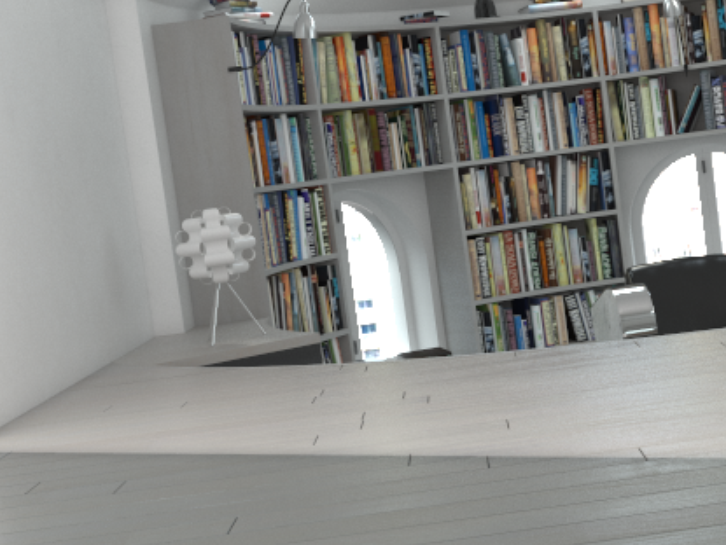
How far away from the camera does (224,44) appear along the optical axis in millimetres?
7026

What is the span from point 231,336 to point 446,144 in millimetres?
2573

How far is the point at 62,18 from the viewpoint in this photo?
19.5 ft

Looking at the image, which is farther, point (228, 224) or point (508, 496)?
point (228, 224)

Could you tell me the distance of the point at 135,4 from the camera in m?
6.77

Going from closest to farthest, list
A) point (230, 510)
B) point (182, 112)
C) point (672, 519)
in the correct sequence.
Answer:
1. point (672, 519)
2. point (230, 510)
3. point (182, 112)

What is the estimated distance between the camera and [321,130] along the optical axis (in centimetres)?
793

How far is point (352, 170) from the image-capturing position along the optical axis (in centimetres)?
822

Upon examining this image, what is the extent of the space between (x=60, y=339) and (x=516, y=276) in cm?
389

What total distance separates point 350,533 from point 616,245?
644 cm

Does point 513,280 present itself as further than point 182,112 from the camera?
Yes

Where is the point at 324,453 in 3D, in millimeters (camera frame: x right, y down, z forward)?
(-79, 384, 3315)

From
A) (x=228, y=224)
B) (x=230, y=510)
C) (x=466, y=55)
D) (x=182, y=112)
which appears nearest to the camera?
(x=230, y=510)

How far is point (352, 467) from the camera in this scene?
10.2 feet

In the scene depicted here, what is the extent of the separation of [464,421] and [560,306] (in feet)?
17.7

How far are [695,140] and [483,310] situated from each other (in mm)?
1624

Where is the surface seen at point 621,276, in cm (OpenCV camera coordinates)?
(148, 2, 879)

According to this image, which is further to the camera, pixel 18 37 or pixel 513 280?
pixel 513 280

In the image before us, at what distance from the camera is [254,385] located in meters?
4.66

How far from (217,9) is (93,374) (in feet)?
8.29

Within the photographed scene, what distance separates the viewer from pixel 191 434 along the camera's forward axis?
3.86 meters

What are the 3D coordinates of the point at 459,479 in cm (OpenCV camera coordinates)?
(18, 38, 283)

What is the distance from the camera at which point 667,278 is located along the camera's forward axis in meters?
6.94
